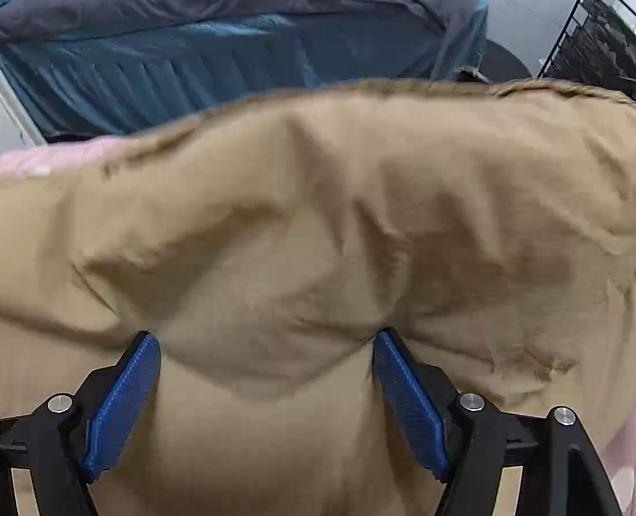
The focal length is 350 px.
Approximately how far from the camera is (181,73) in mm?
804

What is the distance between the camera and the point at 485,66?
902mm

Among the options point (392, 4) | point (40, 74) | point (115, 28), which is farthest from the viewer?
point (40, 74)

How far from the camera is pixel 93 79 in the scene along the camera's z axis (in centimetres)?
82.6

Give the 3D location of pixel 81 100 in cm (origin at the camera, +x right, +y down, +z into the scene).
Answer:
(-79.5, -53.8, 91.2)

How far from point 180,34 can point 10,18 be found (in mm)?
663

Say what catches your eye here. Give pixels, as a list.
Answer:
- black wire rack (611, 43)
- large tan padded coat (297, 226)

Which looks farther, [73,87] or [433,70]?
[73,87]

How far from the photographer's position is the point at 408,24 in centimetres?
59.5

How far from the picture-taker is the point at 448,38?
62.0cm

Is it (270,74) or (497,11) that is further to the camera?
(497,11)

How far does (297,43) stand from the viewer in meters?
0.686

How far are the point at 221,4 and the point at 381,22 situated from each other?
1.151ft

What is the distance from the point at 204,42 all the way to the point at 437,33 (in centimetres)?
54.6

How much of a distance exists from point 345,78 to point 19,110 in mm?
885

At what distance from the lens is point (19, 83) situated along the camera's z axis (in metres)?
0.818

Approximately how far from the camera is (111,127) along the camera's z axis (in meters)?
1.034

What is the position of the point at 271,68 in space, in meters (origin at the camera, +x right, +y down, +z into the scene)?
(-0.102, -0.461, 0.764)
